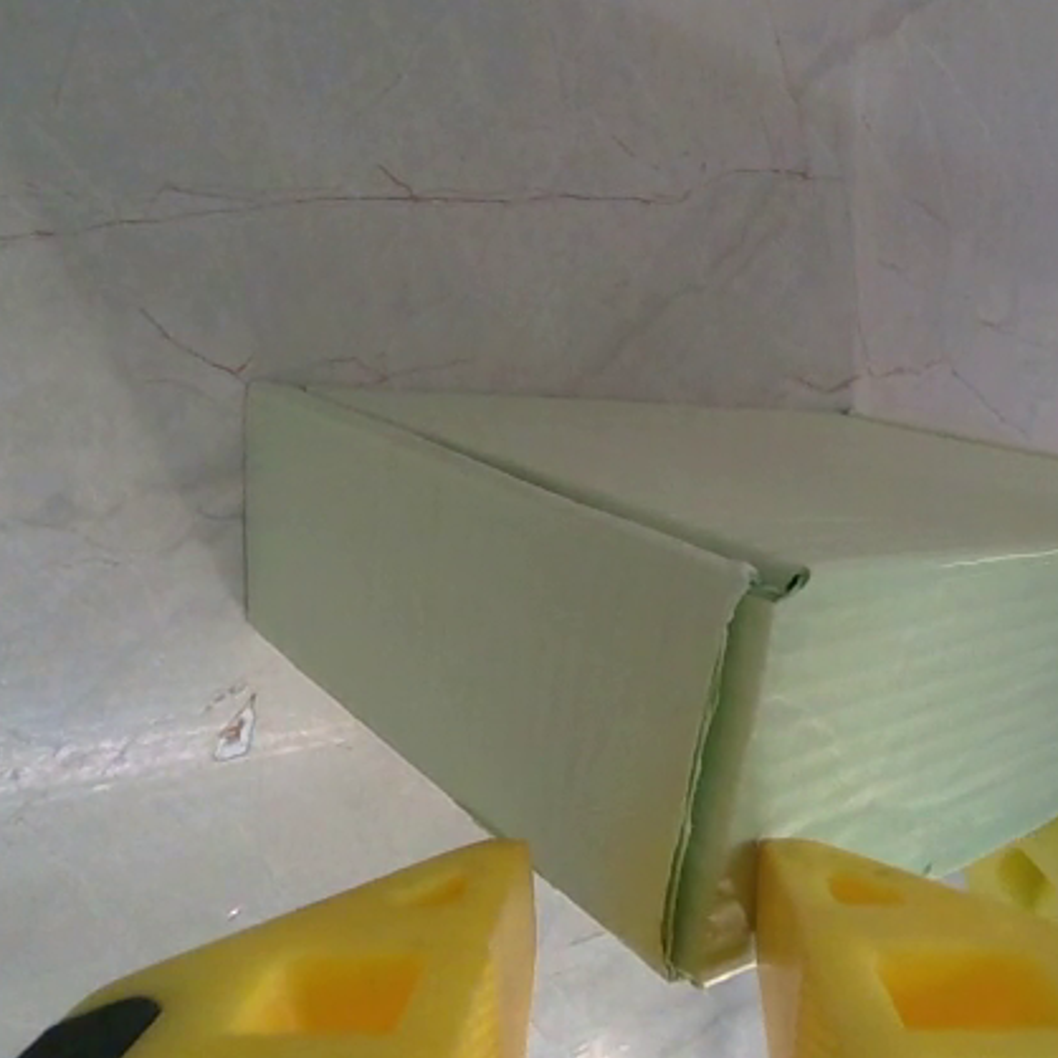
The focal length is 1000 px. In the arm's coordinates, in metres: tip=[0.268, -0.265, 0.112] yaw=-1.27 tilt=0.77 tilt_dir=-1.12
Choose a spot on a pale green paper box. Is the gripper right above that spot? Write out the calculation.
Pale green paper box: at (664, 634)
Where the gripper would land: (640, 890)
Error right in the image ≈ 0.004 m
Error up in the image ≈ 0.025 m
Image right, in the arm's axes = (cos(yaw), sin(yaw)) = (cos(-1.27), sin(-1.27)) = (0.296, -0.955)
Image up, in the arm's axes = (-sin(yaw), cos(yaw)) = (0.955, 0.296)
Move = error right * image right + error up * image up = 0.004 * (0.296, -0.955) + 0.025 * (0.955, 0.296) = (0.025, 0.004) m
Goal = tip + move = (0.268, -0.265) + (0.025, 0.004) = (0.293, -0.261) m
Distance to move = sqrt(0.025^2 + 0.004^2) = 0.025 m
Lined up (within 0.02 m)? 0.025 >= 0.02, so no
